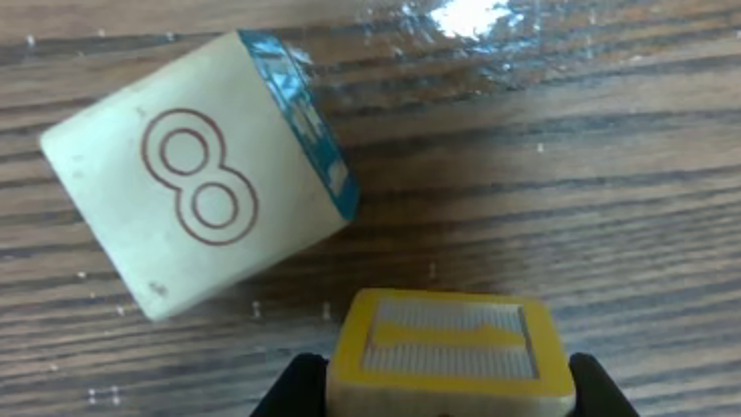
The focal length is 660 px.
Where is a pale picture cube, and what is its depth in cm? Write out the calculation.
Pixel: (200, 170)
Opposite edges: (152, 75), (256, 270)
Apparent span = √((256 − 152)² + (270 − 75)²) = 221 px
Physical span ≈ 2.9 cm
Distance from the camera = focal length × physical span / apparent span = 660 × 2.9 / 221 = 8.7 cm
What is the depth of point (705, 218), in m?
0.12
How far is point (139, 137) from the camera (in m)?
0.09
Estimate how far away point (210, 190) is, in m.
0.09
